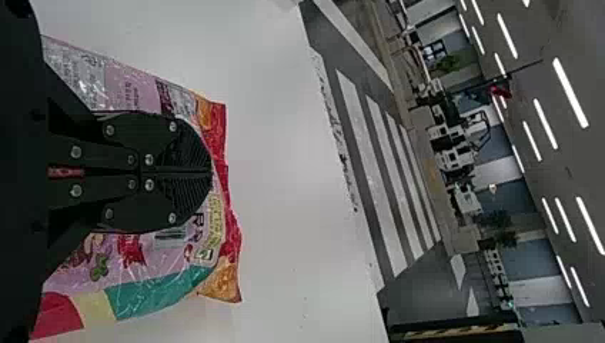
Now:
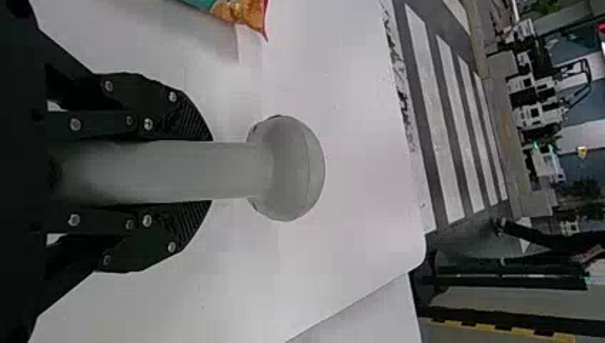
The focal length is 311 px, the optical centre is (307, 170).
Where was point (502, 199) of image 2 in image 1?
[437, 240]
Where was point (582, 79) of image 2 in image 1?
[483, 125]
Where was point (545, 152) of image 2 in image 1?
[465, 191]
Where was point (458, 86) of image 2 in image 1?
[388, 138]
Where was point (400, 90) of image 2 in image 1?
[340, 153]
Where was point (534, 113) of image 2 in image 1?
[452, 157]
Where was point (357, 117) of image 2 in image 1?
[329, 288]
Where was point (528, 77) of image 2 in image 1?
[443, 127]
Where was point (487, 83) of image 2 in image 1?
[411, 134]
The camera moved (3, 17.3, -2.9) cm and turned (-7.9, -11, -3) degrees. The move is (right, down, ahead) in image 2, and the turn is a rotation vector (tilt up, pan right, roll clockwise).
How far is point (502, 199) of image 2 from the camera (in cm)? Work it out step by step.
Match in image 1: (437, 240)
Lens distortion: small
Corrected for the turn = (437, 240) rotated by (7.9, 11, 3) degrees = (507, 210)
Parallax in y = 210 - 199 = 11 px
Pixels from centre = 210 - 170 = 40 px
Depth = (focal length * move down - pixels from centre * move ahead) / parallax = (311 * 17.3 - 40 * (-2.9)) / 11 = (5380.3 - (-116)) / 11 = 5496.3 / 11 = 499.7 cm
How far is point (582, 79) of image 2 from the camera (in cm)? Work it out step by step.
Match in image 1: (483, 125)
Lens distortion: small
Corrected for the turn = (483, 125) rotated by (7.9, 11, 3) degrees = (584, 83)
Parallax in y = 83 - 79 = 4 px, too small to triangulate
Depth ~ 1073.0 cm
